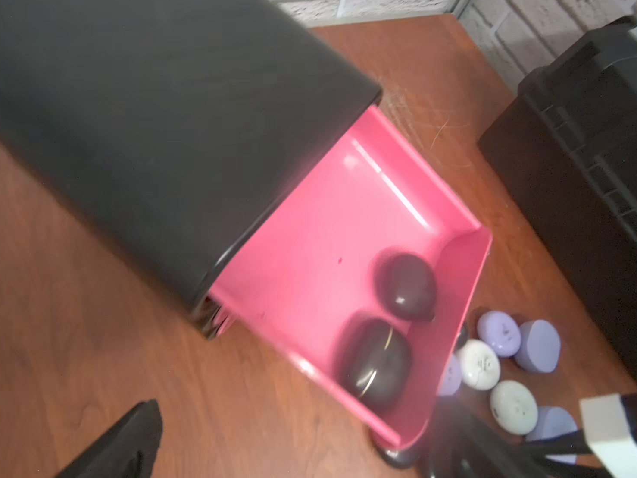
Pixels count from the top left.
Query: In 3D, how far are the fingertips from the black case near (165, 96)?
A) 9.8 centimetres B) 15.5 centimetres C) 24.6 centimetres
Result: B
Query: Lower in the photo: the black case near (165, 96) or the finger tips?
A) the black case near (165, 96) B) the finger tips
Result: B
